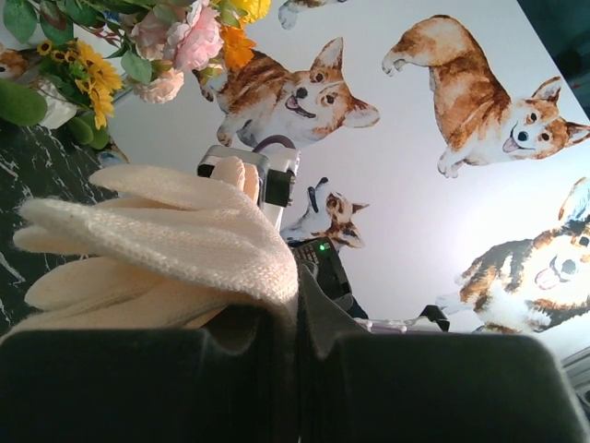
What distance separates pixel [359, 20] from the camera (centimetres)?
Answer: 77.8 cm.
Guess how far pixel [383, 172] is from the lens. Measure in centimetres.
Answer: 79.6 cm.
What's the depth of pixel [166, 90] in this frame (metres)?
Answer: 0.476 m.
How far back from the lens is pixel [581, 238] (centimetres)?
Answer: 75.7 cm.
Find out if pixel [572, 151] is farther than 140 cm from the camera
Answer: No.
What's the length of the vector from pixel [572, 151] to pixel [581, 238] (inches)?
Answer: 7.3 in.
